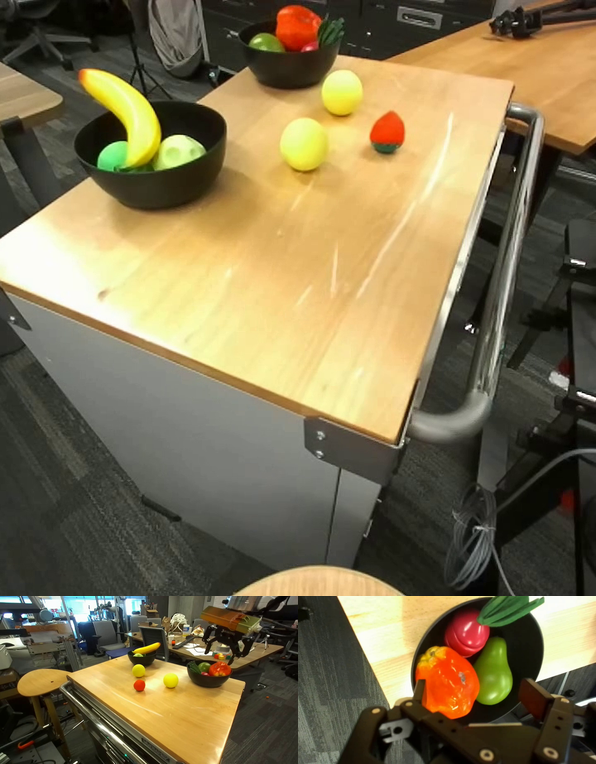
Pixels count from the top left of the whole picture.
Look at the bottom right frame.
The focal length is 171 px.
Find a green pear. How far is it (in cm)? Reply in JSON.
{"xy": [494, 675], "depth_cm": 23.6}
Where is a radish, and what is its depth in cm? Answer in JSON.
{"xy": [469, 630], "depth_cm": 19.6}
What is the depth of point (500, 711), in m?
0.255
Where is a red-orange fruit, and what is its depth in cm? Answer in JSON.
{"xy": [449, 682], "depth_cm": 17.5}
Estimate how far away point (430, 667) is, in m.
0.181
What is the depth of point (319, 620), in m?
0.832
